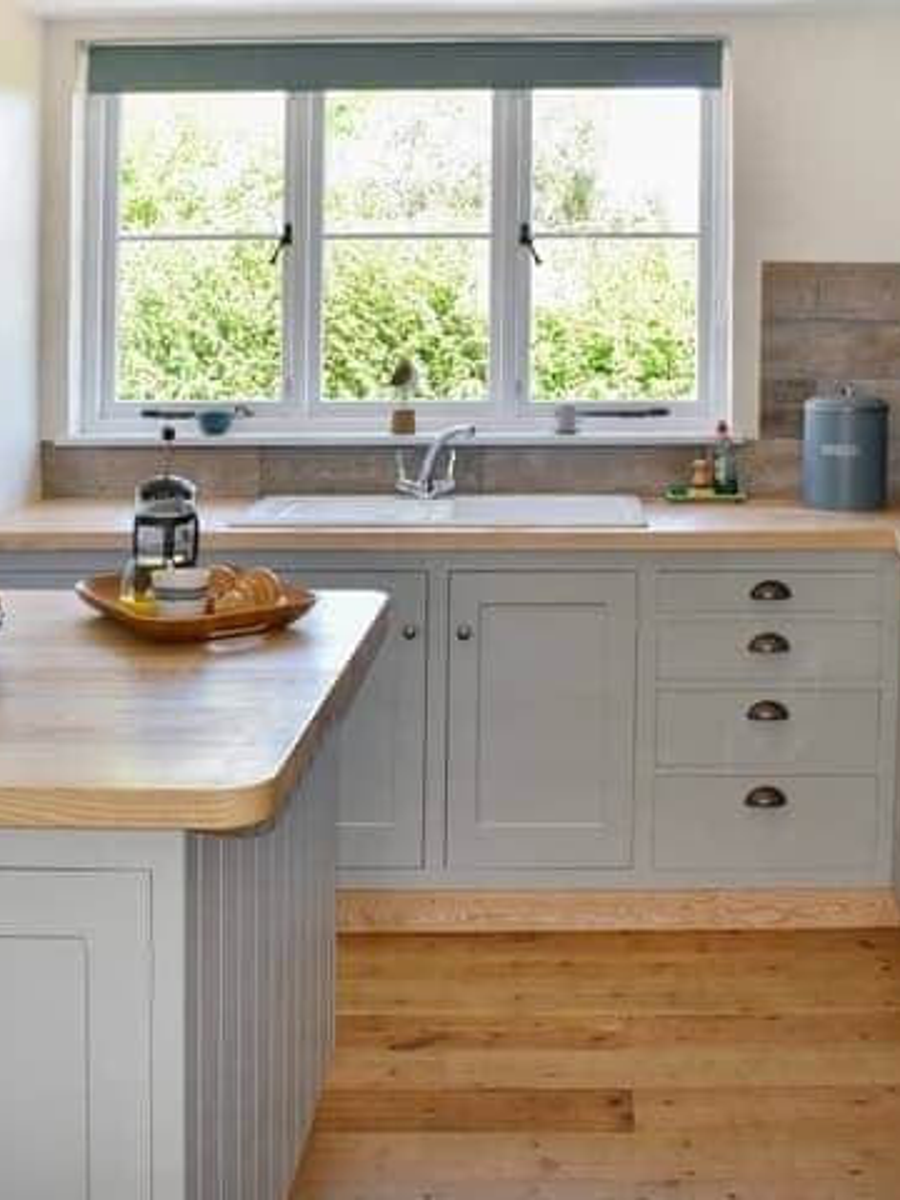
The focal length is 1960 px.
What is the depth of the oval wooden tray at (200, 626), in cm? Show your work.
Edges: (75, 589), (317, 601)
Actual size ~ 33.9 cm
Size in the image = sqrt((317 - 75)**2 + (601 - 589)**2) = 242 px
Depth = focal length * actual size / size in the image = 1960 * 33.9 / 242 = 274.6 cm
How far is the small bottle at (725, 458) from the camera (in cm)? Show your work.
Edges: (722, 419), (727, 496)
Actual size ~ 18.6 cm
Size in the image = sqrt((727 - 722)**2 + (496 - 419)**2) = 77 px
Depth = focal length * actual size / size in the image = 1960 * 18.6 / 77 = 473.5 cm
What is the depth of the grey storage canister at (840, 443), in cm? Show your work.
Edges: (846, 388), (846, 512)
Actual size ~ 28.2 cm
Size in the image = 512 - 388 = 124 px
Depth = focal length * actual size / size in the image = 1960 * 28.2 / 124 = 445.7 cm
